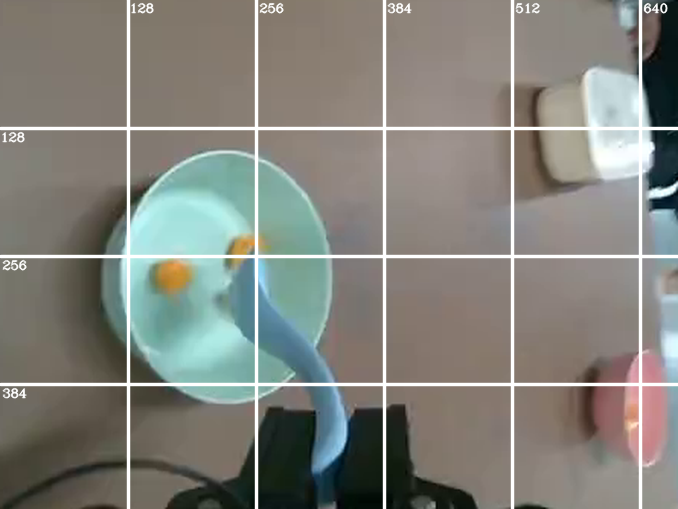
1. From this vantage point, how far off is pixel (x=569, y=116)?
589 mm
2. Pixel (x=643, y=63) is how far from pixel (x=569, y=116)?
1010 mm
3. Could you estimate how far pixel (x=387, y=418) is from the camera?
137 mm
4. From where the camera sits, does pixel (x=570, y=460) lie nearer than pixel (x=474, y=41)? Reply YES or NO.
NO
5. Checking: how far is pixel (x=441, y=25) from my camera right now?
508 mm
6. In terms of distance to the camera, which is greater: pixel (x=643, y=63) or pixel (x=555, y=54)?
Pixel (x=643, y=63)
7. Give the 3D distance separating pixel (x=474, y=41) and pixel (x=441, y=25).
56 mm
